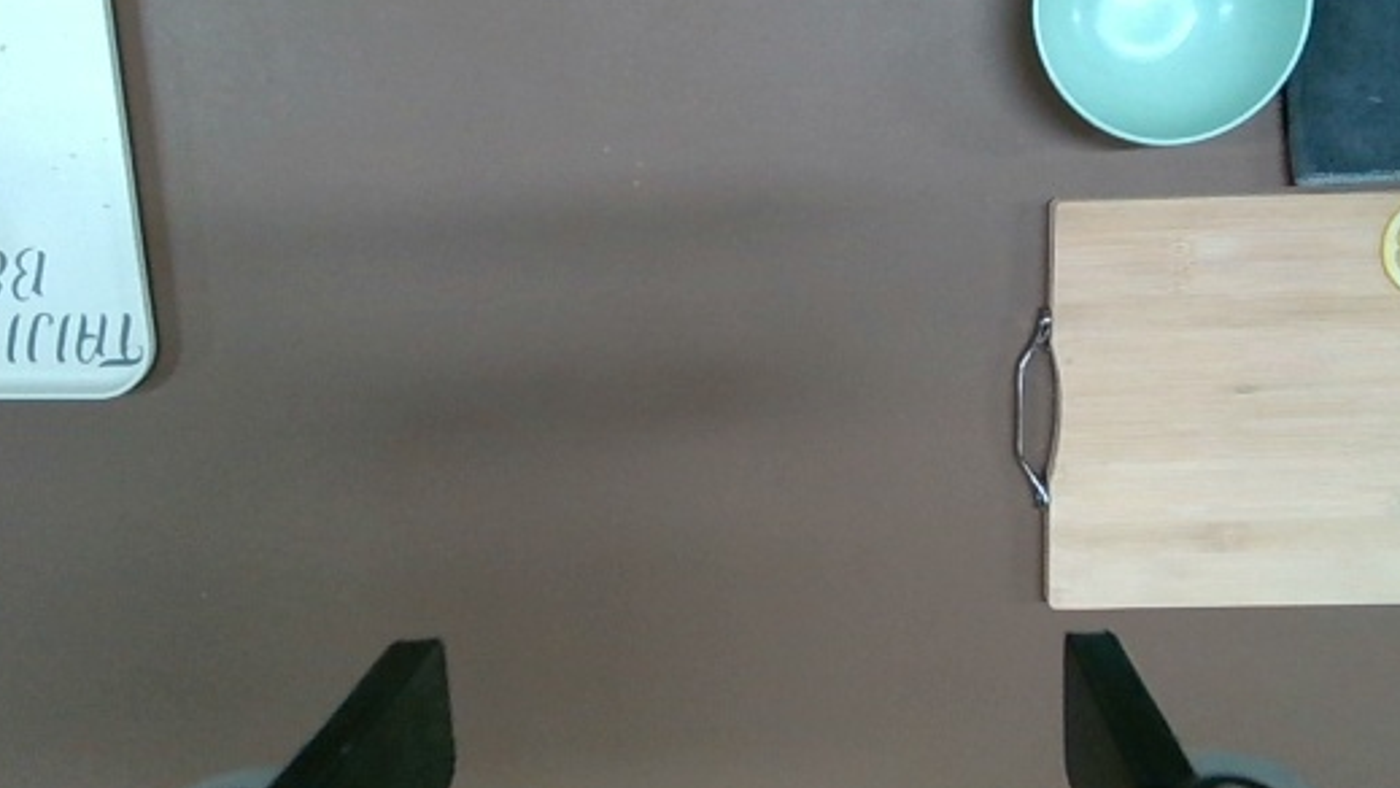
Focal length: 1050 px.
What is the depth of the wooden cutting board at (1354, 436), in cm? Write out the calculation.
Actual span ≈ 23.4 cm
Edges: (1354, 195), (1354, 603)
Apparent span = 603 - 195 = 408 px
Depth = focal length · actual span / apparent span = 1050 · 23.4 / 408 = 60.2 cm
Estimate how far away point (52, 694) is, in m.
0.634
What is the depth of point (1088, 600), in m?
0.596
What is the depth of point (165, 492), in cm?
60.9
